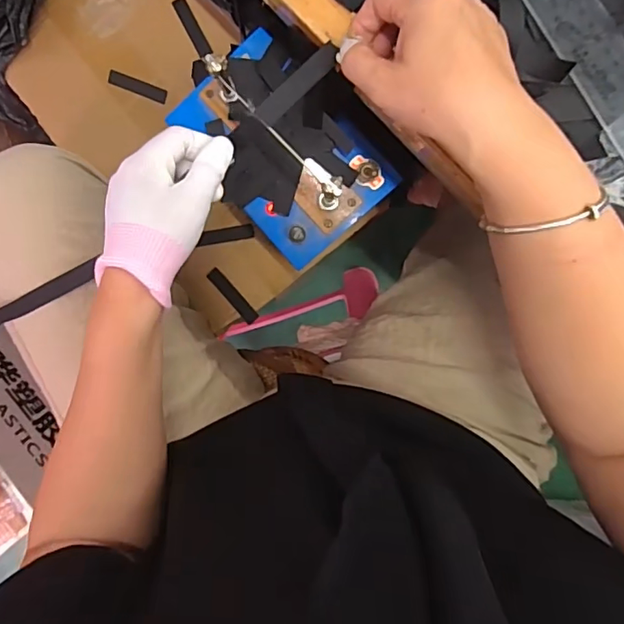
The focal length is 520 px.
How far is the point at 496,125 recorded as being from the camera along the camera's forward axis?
0.277 metres

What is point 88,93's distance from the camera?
520 mm

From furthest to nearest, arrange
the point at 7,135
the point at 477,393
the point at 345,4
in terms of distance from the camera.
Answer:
the point at 7,135 → the point at 477,393 → the point at 345,4

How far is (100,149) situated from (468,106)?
0.394 meters

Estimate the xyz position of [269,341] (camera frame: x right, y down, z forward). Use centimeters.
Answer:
(-9.3, 5.0, 104.5)

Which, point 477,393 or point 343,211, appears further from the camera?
point 477,393

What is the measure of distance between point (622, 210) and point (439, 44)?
0.184 m

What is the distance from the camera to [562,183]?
0.959 feet

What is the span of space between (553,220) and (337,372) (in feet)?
1.005

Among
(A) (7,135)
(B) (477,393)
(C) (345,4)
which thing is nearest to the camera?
(C) (345,4)

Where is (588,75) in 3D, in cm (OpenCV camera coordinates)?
(17.3, -15.5, 35.7)

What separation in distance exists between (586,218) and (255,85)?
0.252m

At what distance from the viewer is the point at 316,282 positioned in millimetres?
1066

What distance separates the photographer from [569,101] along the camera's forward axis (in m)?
0.364

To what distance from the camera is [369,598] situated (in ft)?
0.764

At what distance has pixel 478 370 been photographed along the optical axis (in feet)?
1.578

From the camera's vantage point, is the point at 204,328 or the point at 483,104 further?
the point at 204,328

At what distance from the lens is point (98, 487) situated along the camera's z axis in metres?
0.337

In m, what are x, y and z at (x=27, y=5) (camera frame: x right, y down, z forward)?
(-0.304, -0.330, 0.475)

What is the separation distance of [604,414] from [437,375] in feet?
0.573

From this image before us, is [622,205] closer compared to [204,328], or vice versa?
[622,205]

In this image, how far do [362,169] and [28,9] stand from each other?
40.8cm

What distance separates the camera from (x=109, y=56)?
0.523 metres
